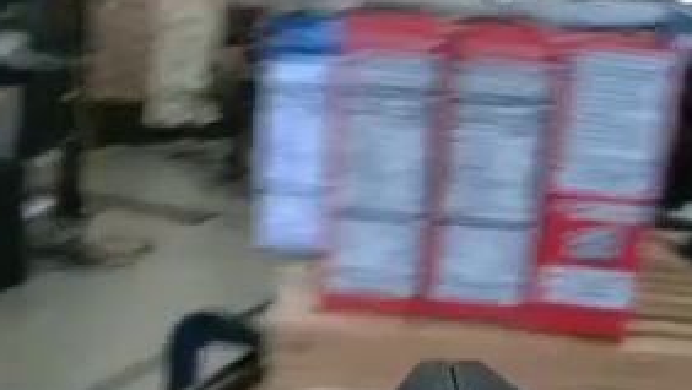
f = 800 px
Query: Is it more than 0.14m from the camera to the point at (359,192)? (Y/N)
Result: Y
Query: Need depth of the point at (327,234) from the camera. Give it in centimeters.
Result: 32.1cm
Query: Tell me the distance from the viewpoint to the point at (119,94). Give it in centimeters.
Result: 481.9cm
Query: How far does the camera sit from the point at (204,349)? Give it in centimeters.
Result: 67.8cm
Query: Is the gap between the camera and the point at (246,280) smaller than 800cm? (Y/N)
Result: Y
